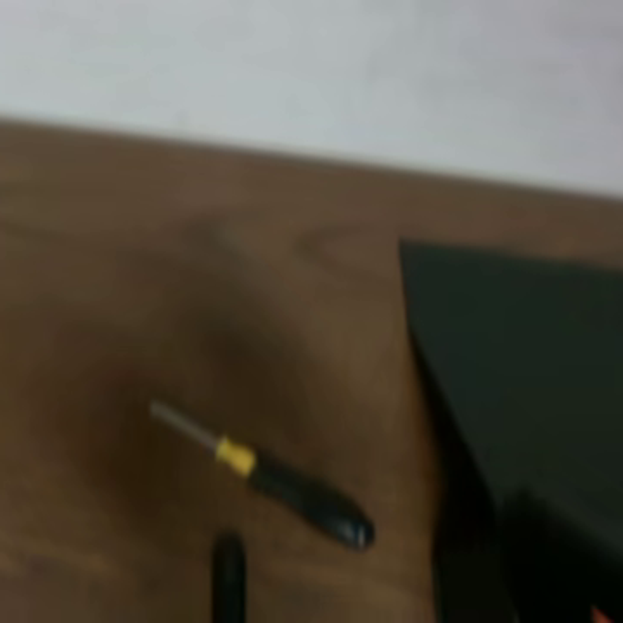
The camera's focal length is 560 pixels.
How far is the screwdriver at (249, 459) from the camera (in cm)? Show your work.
Actual size ~ 15.0 cm
Endpoints: (157, 401), (373, 538)
Size in the image = sqrt((373 - 157)**2 + (538 - 401)**2) = 256 px
Depth = focal length * actual size / size in the image = 560 * 15.0 / 256 = 32.8 cm
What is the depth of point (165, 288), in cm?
40.6
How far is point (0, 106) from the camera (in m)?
0.477
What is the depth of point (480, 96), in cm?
43.4
